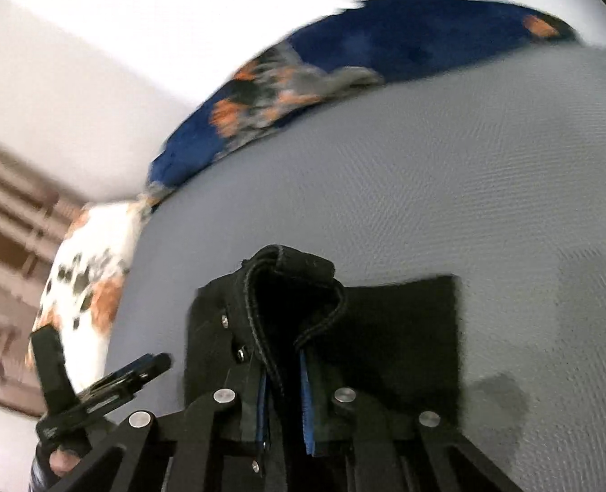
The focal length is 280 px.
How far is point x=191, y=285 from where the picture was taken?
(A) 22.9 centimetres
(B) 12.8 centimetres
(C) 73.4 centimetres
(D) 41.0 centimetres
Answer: D
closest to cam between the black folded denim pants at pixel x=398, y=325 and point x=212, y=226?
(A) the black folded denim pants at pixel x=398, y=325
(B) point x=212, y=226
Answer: A
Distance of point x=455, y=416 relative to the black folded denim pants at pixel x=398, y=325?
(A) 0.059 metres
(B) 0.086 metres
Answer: B
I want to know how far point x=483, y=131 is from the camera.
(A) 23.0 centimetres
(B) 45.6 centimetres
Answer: A
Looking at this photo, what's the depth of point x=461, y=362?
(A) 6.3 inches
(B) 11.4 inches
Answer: A
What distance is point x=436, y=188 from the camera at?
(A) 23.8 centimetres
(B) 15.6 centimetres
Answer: A
